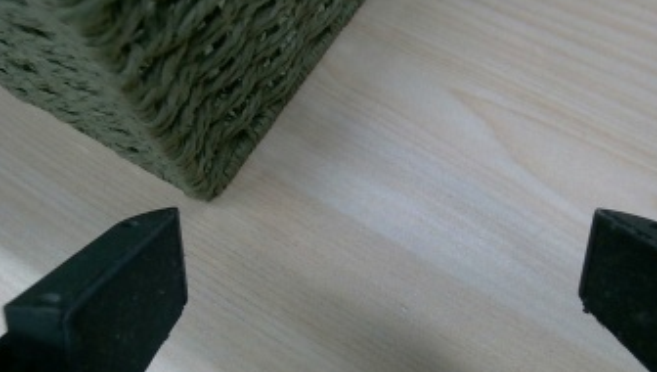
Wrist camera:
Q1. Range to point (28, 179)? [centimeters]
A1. Point (28, 179) sits about 16.4 centimeters away.

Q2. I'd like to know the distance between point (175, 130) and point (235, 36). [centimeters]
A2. ~3.1 centimeters

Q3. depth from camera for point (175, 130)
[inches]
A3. Maybe 4.6 inches.

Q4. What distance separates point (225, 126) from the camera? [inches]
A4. Approximately 5.5 inches.

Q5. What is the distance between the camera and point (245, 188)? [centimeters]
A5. 16.0 centimeters.

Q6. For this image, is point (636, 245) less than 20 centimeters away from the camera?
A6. Yes.

